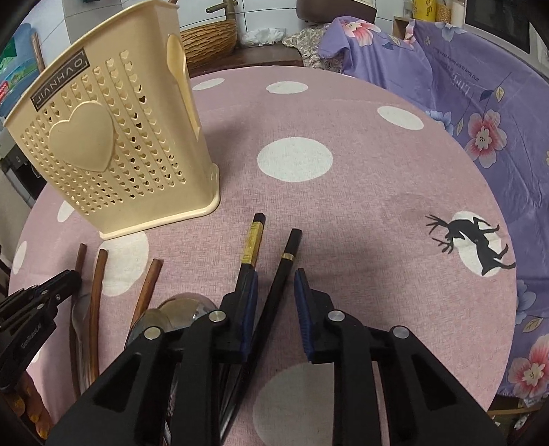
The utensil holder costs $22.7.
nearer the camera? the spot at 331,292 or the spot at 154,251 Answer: Should be the spot at 331,292.
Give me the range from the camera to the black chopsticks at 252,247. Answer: That's 140 mm.
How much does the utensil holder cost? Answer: $22.7
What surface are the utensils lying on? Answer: They are lying on a pink table surface with white polka dots.
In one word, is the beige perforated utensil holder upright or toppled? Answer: Upright
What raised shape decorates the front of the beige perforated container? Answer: A heart
